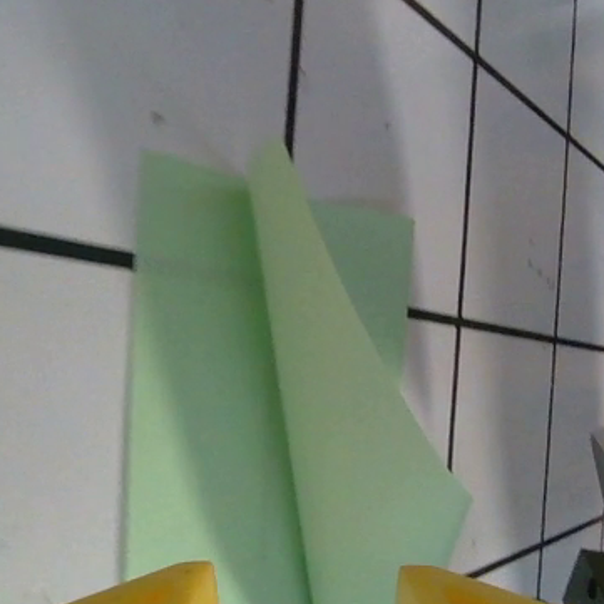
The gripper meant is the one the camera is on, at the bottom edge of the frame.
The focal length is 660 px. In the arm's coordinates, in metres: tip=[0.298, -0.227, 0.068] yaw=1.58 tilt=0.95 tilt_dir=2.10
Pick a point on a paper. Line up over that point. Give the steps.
Paper: at (243, 368)
Where the gripper would land: (75, 520)
Offset right in the picture ~ 0.046 m
Offset up in the picture ~ 0.028 m
Picture right, in the arm's axes = (cos(yaw), sin(yaw)) = (cos(1.58), sin(1.58)) = (-0.009, 1.000)
Picture up, in the arm's axes = (-sin(yaw), cos(yaw)) = (-1.000, -0.009)
Move = offset right * picture right + offset up * picture up = 0.046 * (-0.009, 1.000) + 0.028 * (-1.000, -0.009) = (-0.028, 0.046) m
Goal = tip + move = (0.298, -0.227) + (-0.028, 0.046) = (0.270, -0.181) m
Distance to move = sqrt((-0.028)**2 + 0.046**2) = 0.054 m
Lined up to begin with (within 0.02 m)? 0.054 >= 0.02, so no
